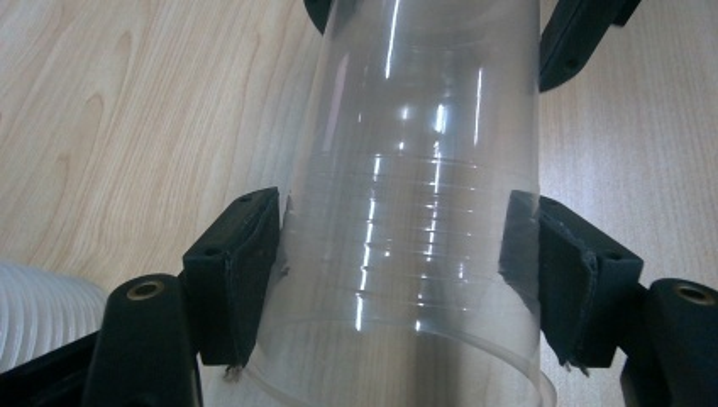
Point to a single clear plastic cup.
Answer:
[415,223]

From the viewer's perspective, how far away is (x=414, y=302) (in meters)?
0.069

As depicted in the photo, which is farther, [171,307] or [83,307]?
[83,307]

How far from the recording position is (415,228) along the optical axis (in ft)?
0.227

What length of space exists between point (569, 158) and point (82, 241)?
0.237 metres

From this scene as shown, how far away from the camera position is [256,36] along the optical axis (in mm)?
220

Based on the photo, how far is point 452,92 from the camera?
0.243 ft

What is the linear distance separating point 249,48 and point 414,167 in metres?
0.185

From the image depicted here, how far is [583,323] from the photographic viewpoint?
6.7 cm

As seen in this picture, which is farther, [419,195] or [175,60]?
[175,60]

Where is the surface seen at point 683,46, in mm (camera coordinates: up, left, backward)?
(75, -157, -175)

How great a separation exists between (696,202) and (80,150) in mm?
302

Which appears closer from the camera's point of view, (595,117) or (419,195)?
(419,195)

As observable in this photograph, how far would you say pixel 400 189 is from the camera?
0.070 metres

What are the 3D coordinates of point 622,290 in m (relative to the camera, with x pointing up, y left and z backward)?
(-0.015, -0.045, -0.062)

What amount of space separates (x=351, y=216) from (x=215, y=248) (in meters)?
0.028

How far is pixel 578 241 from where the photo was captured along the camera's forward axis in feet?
0.221

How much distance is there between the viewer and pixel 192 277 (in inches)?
2.77
